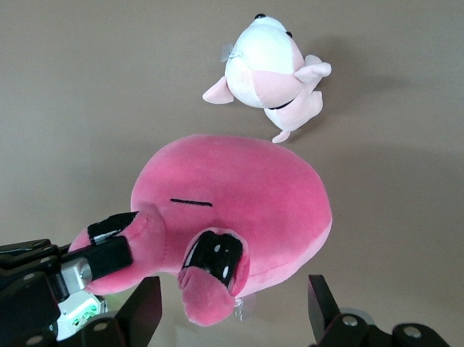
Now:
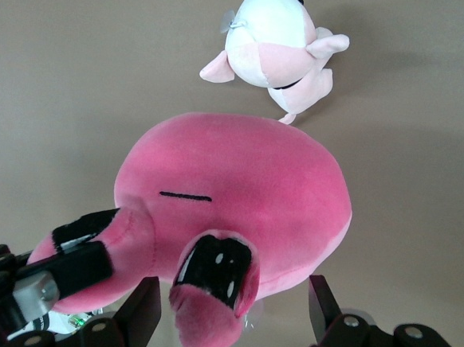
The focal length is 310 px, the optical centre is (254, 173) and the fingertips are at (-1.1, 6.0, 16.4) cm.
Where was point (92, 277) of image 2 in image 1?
[117, 264]
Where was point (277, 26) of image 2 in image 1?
[268, 56]
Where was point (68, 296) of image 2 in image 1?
[97, 278]
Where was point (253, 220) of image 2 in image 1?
[245, 221]
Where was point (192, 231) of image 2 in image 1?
[196, 230]
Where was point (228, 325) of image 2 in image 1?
[223, 298]
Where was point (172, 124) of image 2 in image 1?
[181, 144]
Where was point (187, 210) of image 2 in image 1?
[193, 213]
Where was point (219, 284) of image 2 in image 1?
[217, 266]
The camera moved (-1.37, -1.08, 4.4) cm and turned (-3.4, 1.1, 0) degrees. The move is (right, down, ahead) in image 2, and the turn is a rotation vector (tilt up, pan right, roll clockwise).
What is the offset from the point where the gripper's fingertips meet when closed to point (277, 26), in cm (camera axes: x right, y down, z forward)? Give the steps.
In image 1: (268, 56)
Lens distortion: small
With the camera's turn undone = (268, 56) rotated by (3.4, -1.1, 0) degrees = (262, 35)
Disparity in x = 262 - 277 = -15 px
Pixels from centre = 262 - 254 = 8 px
Depth = (focal length * move right - pixels from centre * move ahead) / disparity = (310 * (-1.37) - 8 * 4.4) / (-15) = (-424.7 - 35.2) / (-15) = -459.9 / (-15) = 30.7 cm
Right of the camera: about 2.2 cm
Down from the camera: about -14.7 cm
From the fingertips = (right, down, depth) - fingertips = (2.2, -14.7, 30.7) - (-1.1, 6.0, 16.4) = (3.3, -20.7, 14.3) cm
Is that point where the fingertips would close? no
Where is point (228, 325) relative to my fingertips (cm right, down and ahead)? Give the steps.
In image 1: (223, 298)
Lens distortion: small
With the camera's turn undone = (223, 298) rotated by (3.4, -1.1, 0) degrees = (218, 277)
Disparity in y = 277 - 325 = -48 px
Pixels from centre = 277 - 173 = 104 px
Depth = (focal length * move down - pixels from centre * move ahead) / disparity = (310 * (-1.08) - 104 * 4.4) / (-48) = (-334.8 - 457.6) / (-48) = -792.4 / (-48) = 16.5 cm
Right of the camera = (x - centre x) * depth / focal length = (228 - 254) * 16.5 / 310 = -1.4 cm
Down from the camera = (y - centre y) * depth / focal length = (325 - 173) * 16.5 / 310 = 8.1 cm
From the fingertips = (right, down, depth) - fingertips = (-1.4, 8.1, 16.5) - (-1.1, 6.0, 16.4) = (-0.3, 2.1, 0.1) cm
Is that point where the fingertips would close? no
